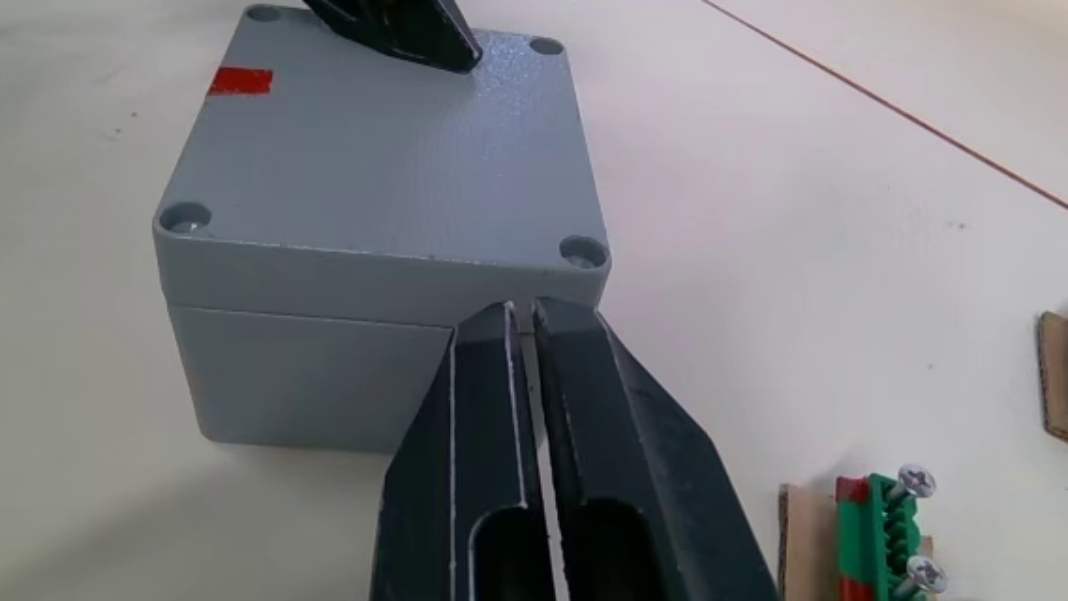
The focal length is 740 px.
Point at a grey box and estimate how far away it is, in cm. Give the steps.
Pixel: (361, 196)
Edge pixels: (156, 219), (606, 246)
Span in the image = sqrt((606 - 156)**2 + (246 - 219)**2) = 451 px
Physical span ~ 6.4 cm
Depth = focal length * physical span / span in the image = 740 * 6.4 / 451 = 10.5 cm
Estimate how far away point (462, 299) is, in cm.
10.7
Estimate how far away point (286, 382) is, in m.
0.118
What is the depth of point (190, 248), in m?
0.099
